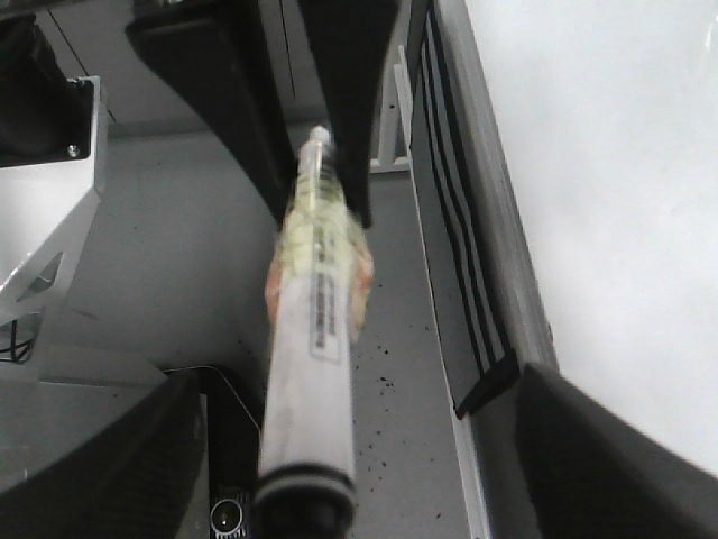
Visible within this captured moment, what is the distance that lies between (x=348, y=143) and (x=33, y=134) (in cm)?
37.4

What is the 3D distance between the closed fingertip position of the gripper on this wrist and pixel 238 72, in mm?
78

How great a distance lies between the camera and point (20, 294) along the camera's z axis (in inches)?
18.39

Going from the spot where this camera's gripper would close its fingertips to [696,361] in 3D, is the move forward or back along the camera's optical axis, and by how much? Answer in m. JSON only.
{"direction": "forward", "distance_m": 0.106}

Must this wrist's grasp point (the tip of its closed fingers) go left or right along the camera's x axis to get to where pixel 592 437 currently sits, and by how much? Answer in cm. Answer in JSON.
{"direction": "right", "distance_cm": 3.4}

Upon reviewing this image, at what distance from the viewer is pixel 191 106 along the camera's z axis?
0.417 feet

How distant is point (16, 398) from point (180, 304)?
617 mm

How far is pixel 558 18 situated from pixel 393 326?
2.767 feet

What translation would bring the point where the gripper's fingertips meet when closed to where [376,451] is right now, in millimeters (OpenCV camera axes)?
(22, 320, 884)

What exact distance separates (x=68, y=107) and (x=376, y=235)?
2.634ft

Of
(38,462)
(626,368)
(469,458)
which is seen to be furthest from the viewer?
(469,458)

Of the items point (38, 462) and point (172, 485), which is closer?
point (172, 485)

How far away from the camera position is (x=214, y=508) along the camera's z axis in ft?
2.643

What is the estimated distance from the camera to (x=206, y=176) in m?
1.255

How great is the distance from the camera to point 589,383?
0.258 metres

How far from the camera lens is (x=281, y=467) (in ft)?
0.276

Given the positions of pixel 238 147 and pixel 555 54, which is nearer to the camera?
pixel 238 147

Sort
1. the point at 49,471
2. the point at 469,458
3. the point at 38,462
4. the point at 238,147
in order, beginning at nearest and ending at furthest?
1. the point at 49,471
2. the point at 238,147
3. the point at 38,462
4. the point at 469,458

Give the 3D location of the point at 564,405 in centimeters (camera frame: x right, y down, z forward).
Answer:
(3.4, 2.5, 9.4)

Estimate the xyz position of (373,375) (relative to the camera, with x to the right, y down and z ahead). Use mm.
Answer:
(18, 227, 1062)

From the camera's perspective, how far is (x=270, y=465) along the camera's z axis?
0.280 ft

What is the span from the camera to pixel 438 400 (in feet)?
3.416

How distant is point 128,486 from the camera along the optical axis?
80 mm

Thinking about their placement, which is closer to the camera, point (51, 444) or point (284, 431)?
point (284, 431)

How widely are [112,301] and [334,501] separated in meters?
1.170

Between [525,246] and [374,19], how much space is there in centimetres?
20.7

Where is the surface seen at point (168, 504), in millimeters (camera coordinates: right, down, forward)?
(-33, 42, 95)
